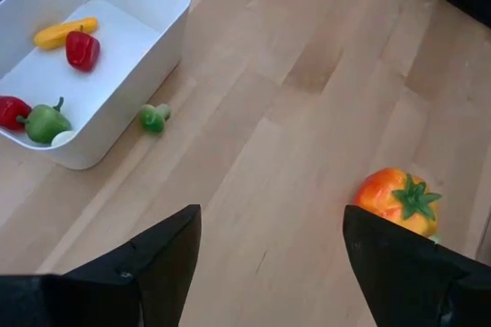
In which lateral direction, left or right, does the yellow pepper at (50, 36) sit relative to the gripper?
left
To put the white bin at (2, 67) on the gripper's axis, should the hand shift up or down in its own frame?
up
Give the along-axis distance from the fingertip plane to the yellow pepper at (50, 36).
8.7 in
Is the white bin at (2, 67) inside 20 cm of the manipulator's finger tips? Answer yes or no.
no
